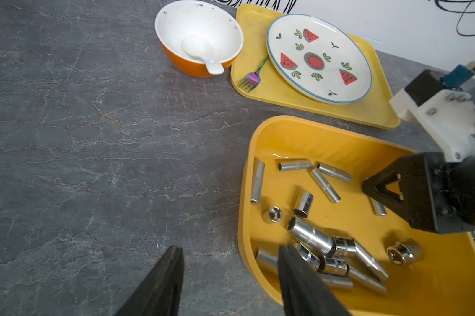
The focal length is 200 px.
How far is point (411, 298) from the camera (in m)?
0.215
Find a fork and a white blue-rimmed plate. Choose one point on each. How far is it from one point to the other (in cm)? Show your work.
Fork: at (250, 82), depth: about 30.8 cm
White blue-rimmed plate: at (317, 58), depth: about 37.2 cm
Difference across the image: about 14.5 cm
Depth difference = 37.2 - 30.8 = 6.4 cm
Total distance = sqrt(difference across the image^2 + depth difference^2) = sqrt(14.5^2 + 6.4^2) = 15.8 cm
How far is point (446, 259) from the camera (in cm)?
21.4
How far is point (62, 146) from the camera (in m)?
0.217
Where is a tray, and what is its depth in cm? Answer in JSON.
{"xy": [371, 111], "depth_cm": 35.0}
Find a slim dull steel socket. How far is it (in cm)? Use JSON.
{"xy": [319, 179], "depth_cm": 25.8}
